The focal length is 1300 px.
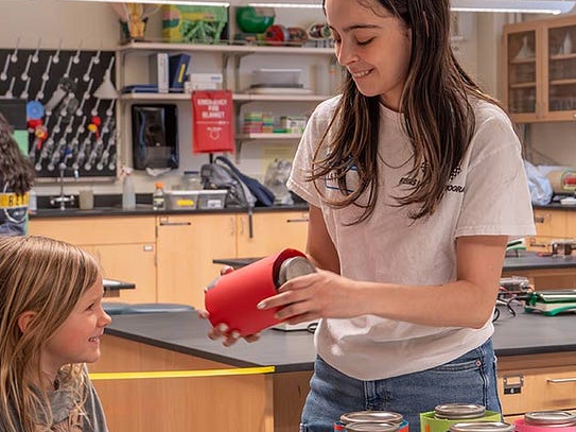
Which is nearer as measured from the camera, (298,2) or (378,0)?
(378,0)

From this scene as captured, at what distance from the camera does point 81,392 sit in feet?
6.89

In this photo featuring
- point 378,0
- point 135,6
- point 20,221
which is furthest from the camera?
point 135,6

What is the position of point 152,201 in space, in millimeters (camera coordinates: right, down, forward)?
(-972, -106, 9307)

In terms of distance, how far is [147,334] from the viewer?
150 inches

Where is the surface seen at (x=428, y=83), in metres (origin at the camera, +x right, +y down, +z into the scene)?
(0.21, -0.20, 1.96)

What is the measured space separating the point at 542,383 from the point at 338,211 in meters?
1.70

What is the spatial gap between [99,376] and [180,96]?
18.8 feet

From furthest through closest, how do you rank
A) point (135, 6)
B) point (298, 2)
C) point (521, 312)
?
1. point (135, 6)
2. point (298, 2)
3. point (521, 312)

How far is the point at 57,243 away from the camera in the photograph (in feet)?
6.95

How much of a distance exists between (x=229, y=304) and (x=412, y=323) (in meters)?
0.27

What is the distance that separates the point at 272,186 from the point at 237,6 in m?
1.34

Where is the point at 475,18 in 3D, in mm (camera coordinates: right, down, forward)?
(1520, -1597, 10512)

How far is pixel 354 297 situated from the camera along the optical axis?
1.77 metres

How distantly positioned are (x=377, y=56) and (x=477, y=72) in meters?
8.63

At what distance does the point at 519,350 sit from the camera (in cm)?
346

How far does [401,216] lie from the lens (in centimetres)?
198

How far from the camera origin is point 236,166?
9.59 m

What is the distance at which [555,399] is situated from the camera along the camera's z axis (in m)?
3.61

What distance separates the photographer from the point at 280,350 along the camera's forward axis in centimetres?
347

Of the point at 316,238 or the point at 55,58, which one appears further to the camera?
the point at 55,58

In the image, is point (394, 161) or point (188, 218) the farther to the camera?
point (188, 218)

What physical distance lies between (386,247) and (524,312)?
2415 millimetres
